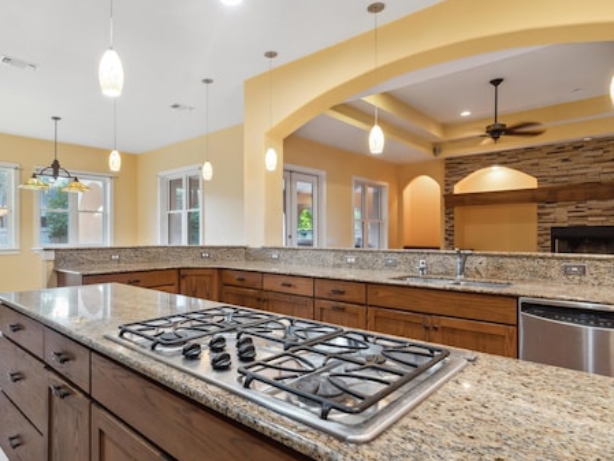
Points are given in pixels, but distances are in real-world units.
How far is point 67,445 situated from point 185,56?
11.6 feet

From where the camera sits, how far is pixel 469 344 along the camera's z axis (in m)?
2.51

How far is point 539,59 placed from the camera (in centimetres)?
426

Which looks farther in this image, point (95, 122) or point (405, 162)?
point (405, 162)

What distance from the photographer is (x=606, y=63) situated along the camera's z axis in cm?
442

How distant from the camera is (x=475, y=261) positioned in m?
3.13

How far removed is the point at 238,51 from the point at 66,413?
3.43 m

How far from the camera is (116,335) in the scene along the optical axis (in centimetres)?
116

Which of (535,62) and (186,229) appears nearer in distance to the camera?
(535,62)

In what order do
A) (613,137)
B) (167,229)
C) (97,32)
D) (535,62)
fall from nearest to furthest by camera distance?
1. (97,32)
2. (535,62)
3. (613,137)
4. (167,229)

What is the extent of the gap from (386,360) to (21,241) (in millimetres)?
7277

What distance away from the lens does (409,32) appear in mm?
3256

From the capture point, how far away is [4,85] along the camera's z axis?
413 centimetres

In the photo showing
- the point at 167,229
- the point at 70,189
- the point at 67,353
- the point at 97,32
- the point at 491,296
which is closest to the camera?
the point at 67,353

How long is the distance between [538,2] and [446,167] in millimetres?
5249

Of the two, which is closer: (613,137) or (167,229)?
(613,137)

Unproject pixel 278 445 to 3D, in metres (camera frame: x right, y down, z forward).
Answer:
(-0.06, 0.39, 0.69)

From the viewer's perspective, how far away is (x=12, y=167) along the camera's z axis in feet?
19.8

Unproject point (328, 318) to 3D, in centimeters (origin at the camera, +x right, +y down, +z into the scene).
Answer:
(16, 71, 314)

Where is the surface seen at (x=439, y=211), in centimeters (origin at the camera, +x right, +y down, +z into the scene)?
(277, -40, 854)

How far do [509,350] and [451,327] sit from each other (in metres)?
0.33

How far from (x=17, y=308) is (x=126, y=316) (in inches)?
22.7

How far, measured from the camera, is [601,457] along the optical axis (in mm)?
632
